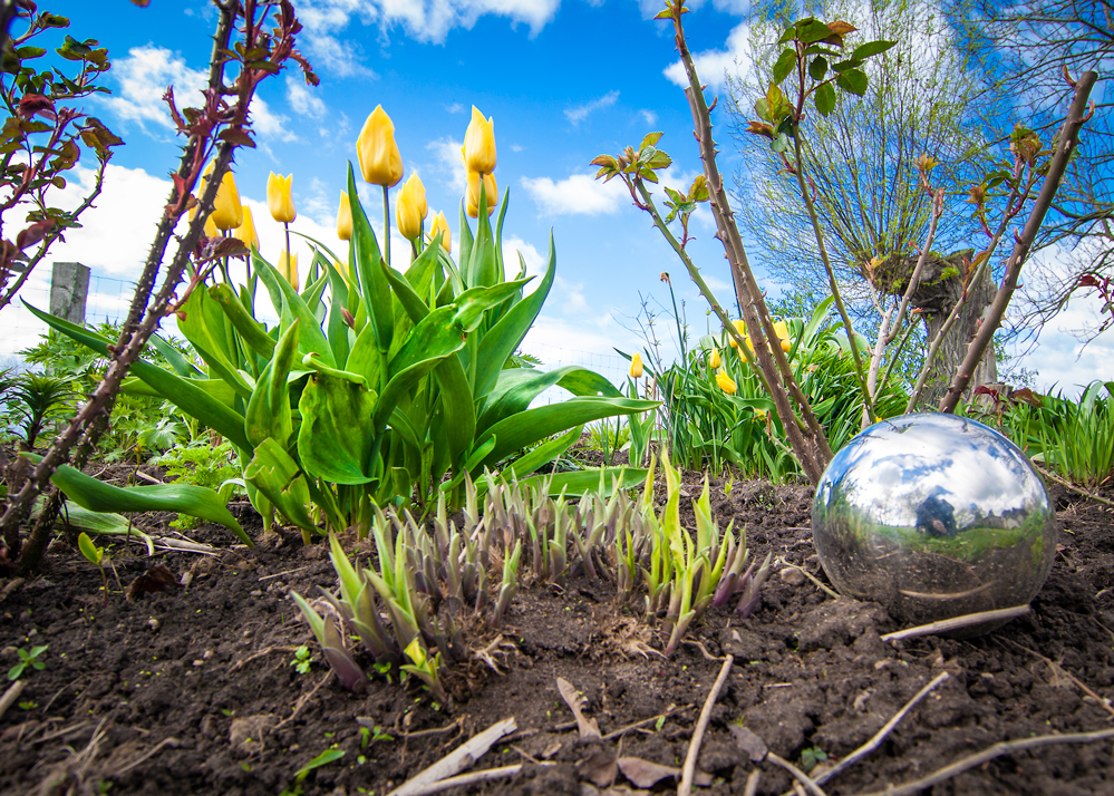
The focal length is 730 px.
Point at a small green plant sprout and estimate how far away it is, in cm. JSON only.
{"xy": [94, 559], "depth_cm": 46.0}
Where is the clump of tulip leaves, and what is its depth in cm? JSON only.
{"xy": [375, 378], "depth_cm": 60.4}
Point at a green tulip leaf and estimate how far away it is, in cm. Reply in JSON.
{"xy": [145, 497], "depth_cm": 52.6}
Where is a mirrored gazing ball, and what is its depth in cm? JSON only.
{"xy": [935, 521], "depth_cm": 43.5}
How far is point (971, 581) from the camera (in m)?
0.436
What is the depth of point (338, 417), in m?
0.537
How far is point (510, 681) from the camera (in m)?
0.394
